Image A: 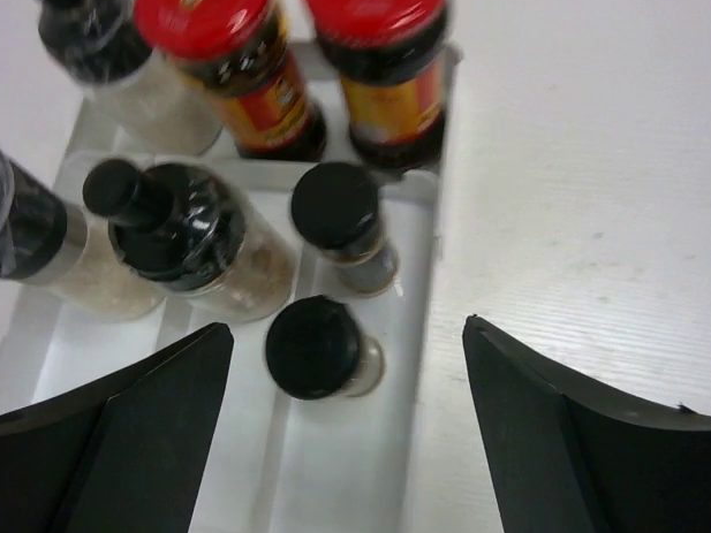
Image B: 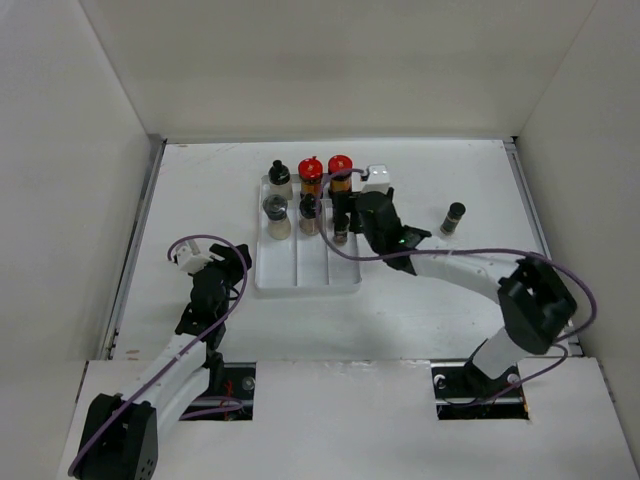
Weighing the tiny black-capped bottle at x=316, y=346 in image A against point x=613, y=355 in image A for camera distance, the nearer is the tiny black-capped bottle at x=316, y=346 in image A.
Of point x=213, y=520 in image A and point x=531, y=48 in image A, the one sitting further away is point x=531, y=48 in image A.
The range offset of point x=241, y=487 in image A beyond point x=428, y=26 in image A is 78 mm.
